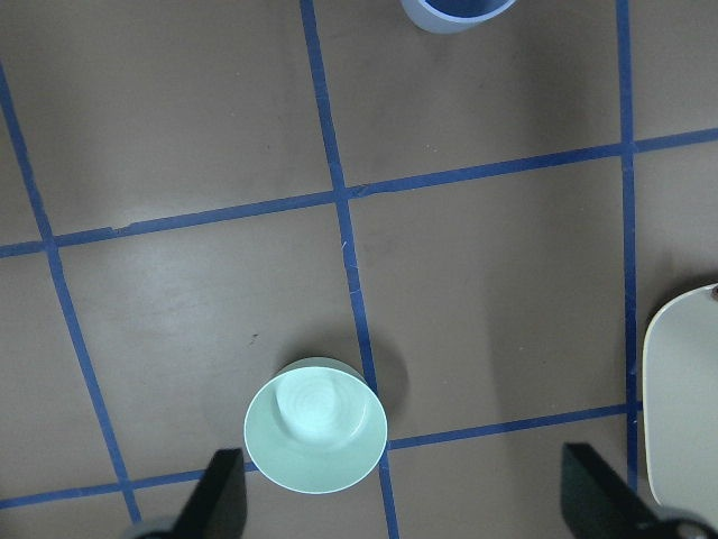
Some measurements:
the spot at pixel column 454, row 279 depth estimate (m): 0.447
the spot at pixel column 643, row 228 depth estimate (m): 0.440
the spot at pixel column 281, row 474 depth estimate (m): 0.448
